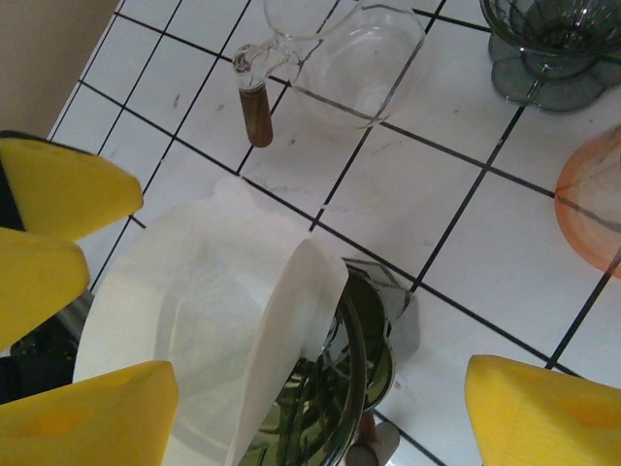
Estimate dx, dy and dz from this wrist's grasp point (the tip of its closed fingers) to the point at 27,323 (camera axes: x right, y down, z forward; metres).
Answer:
(-0.079, -0.011, 0.010)

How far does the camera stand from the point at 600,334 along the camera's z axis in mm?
241

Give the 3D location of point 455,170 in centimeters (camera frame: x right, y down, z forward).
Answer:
(11.1, -5.1, 29.3)

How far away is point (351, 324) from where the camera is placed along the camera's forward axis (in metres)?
0.131

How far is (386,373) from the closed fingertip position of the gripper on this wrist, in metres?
0.111

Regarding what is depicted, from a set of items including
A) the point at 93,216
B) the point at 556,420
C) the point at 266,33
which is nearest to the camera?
the point at 556,420

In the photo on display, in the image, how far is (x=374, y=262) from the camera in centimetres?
30.3

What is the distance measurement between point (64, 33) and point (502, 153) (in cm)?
57.0

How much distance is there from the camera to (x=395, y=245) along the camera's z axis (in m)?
0.302

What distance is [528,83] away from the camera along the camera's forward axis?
0.275 meters

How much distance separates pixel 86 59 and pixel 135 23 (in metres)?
0.093

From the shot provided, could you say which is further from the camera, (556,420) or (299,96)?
(299,96)

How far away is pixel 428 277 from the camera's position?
0.288m

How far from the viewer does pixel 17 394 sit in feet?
1.143

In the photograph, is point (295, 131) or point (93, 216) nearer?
point (93, 216)

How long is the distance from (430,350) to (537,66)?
0.219 meters

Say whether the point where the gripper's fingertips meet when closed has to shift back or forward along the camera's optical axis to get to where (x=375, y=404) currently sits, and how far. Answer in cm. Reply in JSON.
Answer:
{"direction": "forward", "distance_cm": 9.8}

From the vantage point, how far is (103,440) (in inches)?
2.51

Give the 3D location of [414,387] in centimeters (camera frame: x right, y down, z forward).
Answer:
(7.6, 11.0, 27.9)

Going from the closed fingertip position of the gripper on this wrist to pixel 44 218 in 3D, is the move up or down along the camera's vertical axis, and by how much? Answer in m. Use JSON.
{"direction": "up", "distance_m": 0.043}

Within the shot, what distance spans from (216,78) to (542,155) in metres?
0.318

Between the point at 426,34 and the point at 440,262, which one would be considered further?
the point at 426,34

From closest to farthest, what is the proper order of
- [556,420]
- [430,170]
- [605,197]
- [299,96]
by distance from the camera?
[556,420] → [605,197] → [430,170] → [299,96]

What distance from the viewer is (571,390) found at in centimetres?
7.0

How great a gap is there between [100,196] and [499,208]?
0.255m

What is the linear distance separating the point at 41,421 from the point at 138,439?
0.017 m

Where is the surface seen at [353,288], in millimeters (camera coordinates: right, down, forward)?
(23, 28, 206)
